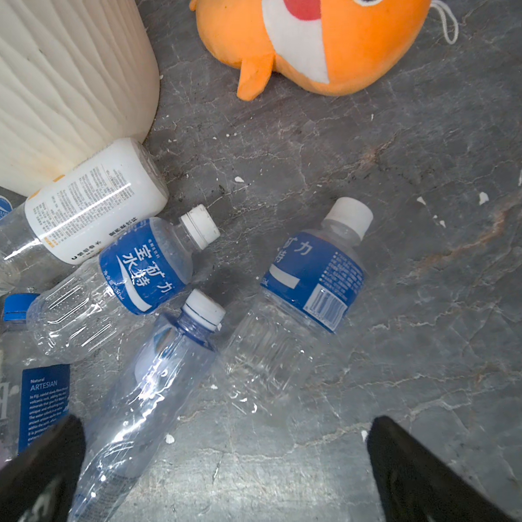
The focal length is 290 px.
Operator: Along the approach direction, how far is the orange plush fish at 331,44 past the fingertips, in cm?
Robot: 18.8cm.
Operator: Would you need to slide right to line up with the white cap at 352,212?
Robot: Yes.
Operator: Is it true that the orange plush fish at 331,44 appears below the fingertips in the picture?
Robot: No.
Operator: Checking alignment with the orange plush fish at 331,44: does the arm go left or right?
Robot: Right.
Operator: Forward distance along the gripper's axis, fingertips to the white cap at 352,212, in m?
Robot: 0.142m.
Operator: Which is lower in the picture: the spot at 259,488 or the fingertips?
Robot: The spot at 259,488.
